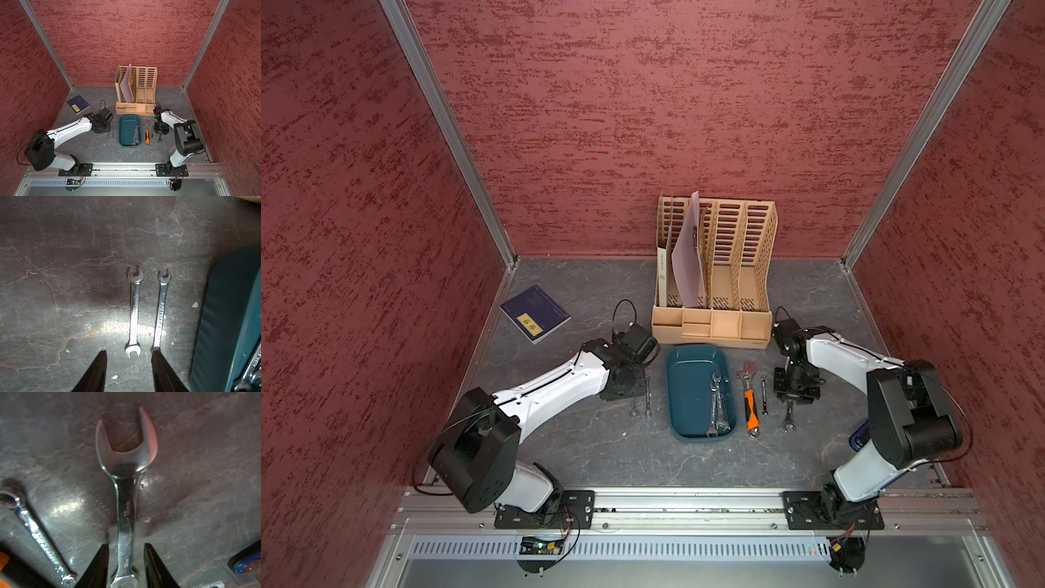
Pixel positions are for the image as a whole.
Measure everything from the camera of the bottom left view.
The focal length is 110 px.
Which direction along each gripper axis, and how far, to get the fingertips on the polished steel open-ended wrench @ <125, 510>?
left by 0.0 centimeters, up by 3.6 centimeters and forward by 0.6 centimeters
